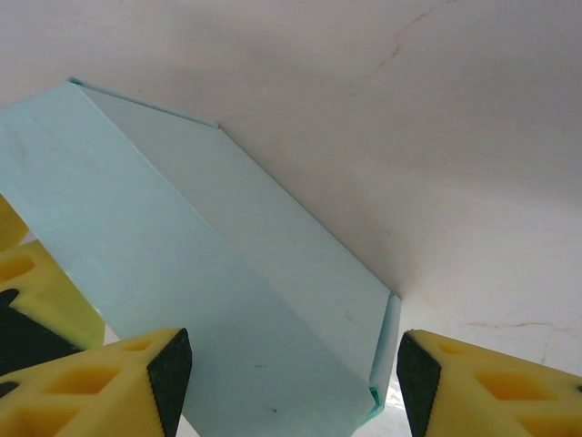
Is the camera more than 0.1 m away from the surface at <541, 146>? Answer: yes
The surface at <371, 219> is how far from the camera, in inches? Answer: around 7.8 in
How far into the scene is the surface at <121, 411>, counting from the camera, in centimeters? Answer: around 5.9 cm
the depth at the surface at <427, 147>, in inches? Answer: around 7.4 in
